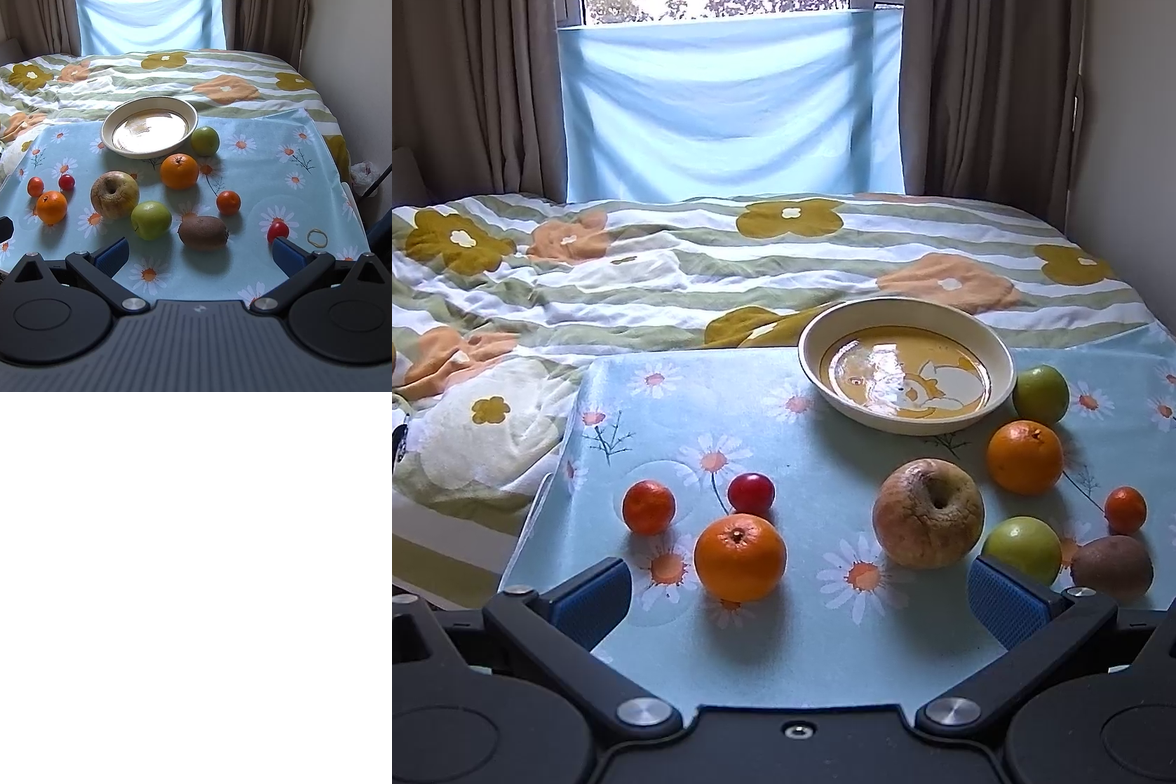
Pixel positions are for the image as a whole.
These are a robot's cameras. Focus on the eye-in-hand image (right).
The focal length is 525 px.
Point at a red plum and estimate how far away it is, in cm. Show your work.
Pixel: (750, 494)
Edge pixels: (727, 490), (775, 497)
Apparent span = √((775 - 727)² + (497 - 490)²) = 49 px
True span ≈ 3.4 cm
Depth = focal length × true span / apparent span = 525 × 3.4 / 49 = 36.4 cm
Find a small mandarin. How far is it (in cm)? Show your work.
Pixel: (647, 508)
Edge pixels: (644, 537), (653, 480)
Apparent span = √((653 - 644)² + (537 - 480)²) = 58 px
True span ≈ 4.1 cm
Depth = focal length × true span / apparent span = 525 × 4.1 / 58 = 37.1 cm
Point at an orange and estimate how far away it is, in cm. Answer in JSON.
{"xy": [740, 557], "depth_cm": 30.6}
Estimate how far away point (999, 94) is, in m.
1.248
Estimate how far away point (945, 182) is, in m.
1.512
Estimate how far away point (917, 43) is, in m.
1.168
